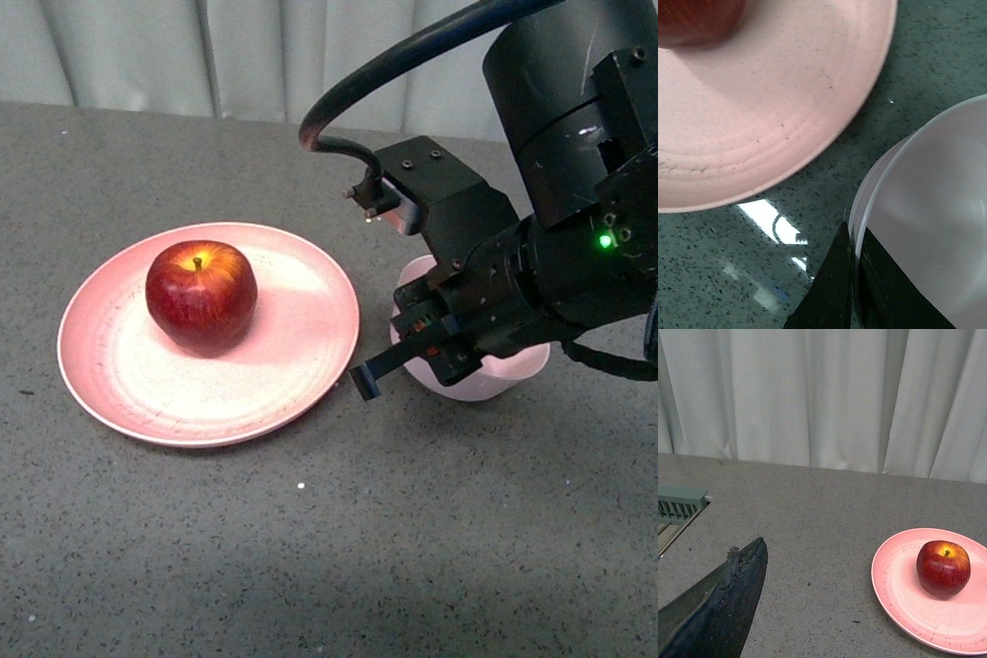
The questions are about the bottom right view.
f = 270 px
pre-approach fingertip alignment for the wide salmon-pink plate at (894, 586) - right: 5.4 centimetres, down: 26.5 centimetres
fingertip aim correction toward the dark red apple at (944, 568) - right: 11.5 centimetres, down: 20.7 centimetres
the wide salmon-pink plate at (894, 586) camera distance - 42.5 centimetres
